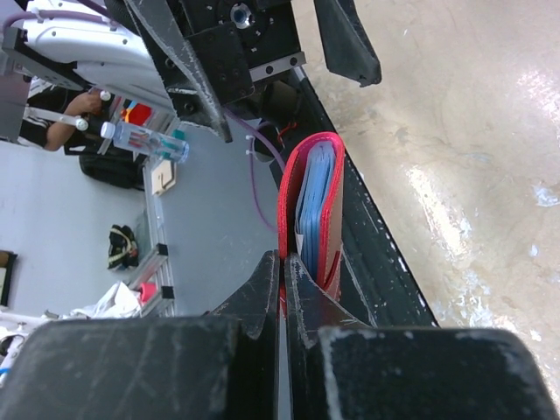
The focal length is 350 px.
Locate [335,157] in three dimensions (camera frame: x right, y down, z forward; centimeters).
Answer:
(2.3, -2.7, 16.0)

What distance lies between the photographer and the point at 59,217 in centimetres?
244.8

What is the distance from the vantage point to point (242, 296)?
9.2 cm

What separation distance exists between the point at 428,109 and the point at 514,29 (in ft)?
0.338

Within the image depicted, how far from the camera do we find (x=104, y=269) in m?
2.483

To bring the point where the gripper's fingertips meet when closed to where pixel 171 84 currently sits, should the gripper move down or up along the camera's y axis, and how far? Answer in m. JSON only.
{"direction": "up", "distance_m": 0.104}

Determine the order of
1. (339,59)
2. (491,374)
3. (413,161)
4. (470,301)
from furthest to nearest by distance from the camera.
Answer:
(413,161), (470,301), (339,59), (491,374)

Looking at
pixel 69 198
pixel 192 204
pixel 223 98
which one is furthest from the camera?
pixel 69 198

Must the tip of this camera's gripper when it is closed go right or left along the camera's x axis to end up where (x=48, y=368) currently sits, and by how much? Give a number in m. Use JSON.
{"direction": "left", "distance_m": 0.020}

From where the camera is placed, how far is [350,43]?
0.655 feet

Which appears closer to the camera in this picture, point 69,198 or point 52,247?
point 52,247

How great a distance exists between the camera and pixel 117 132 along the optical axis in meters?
0.701

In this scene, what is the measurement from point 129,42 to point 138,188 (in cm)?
284.6

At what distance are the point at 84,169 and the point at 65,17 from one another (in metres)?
2.665

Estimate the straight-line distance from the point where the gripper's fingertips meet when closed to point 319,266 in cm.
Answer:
1.9

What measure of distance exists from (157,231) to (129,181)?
230.3cm

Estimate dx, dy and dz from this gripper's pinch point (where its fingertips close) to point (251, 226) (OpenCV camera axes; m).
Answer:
(-0.058, 0.000, 0.434)

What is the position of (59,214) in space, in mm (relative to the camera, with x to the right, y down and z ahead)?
(-1639, -4, 2459)

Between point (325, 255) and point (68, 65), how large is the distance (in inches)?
19.37

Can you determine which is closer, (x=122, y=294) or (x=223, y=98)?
(x=223, y=98)

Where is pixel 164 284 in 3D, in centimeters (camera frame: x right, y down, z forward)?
(-28.1, 16.0, 79.1)

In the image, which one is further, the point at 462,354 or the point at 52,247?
the point at 52,247

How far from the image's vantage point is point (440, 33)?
0.387 metres

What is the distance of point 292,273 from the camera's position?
0.112 metres

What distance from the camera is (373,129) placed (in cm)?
43.6

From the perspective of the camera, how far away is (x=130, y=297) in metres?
0.870

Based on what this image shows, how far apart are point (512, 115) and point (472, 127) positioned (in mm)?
35
